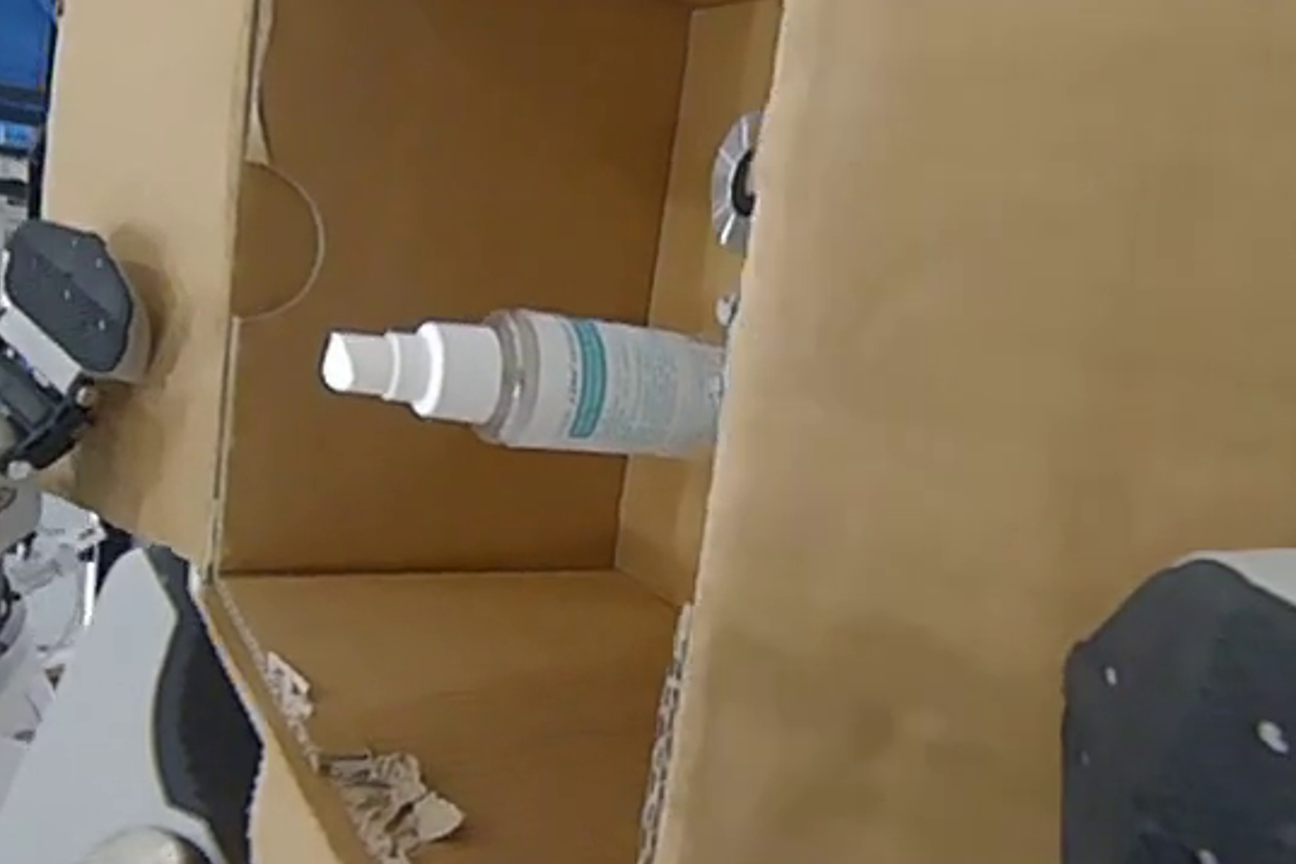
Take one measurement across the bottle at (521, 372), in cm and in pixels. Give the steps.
Physical size ≈ 3.9 cm
Edge pixels: (513, 446), (528, 309)
Size in the image = √((528 - 513)² + (446 - 309)²) = 138 px
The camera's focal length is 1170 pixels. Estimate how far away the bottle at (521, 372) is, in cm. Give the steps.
Distance from the camera = focal length × physical size / size in the image = 1170 × 3.9 / 138 = 33.1 cm
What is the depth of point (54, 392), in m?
0.393
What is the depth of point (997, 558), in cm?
12.8
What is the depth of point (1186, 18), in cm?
11.7
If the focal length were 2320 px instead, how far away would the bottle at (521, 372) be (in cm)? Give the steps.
Distance from the camera = focal length × physical size / size in the image = 2320 × 3.9 / 138 = 65.6 cm
